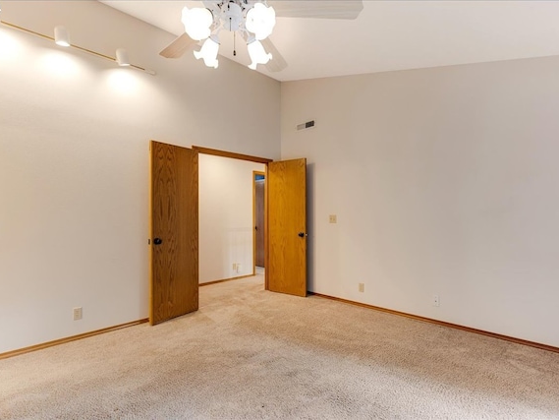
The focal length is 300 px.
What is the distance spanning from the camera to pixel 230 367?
7.75ft

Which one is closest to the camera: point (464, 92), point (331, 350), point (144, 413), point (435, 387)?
point (144, 413)

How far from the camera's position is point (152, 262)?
322 centimetres

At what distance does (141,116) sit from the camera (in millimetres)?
3257

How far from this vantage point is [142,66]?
3.27 meters

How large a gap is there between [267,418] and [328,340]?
49.1 inches

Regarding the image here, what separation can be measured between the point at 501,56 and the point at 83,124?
4075mm

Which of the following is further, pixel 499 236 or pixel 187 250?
pixel 187 250

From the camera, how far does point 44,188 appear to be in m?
2.63

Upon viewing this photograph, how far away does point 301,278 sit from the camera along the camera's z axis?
4.42 meters

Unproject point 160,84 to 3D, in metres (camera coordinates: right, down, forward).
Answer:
(-1.38, -1.45, 3.41)

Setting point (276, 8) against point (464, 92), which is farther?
point (464, 92)

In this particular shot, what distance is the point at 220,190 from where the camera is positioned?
5463 millimetres

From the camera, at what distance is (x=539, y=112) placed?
284 centimetres

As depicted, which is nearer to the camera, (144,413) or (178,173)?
(144,413)

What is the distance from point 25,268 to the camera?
8.28 feet

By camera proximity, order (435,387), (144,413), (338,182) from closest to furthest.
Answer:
(144,413)
(435,387)
(338,182)

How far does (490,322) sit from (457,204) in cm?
123

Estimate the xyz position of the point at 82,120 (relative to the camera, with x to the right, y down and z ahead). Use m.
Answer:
(-1.92, -0.87, 2.84)

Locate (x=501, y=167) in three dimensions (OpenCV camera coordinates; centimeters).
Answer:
(218, -42, 301)

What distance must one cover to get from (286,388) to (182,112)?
3135 millimetres

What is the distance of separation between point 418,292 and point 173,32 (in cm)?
418

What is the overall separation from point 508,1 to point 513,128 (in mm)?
1199
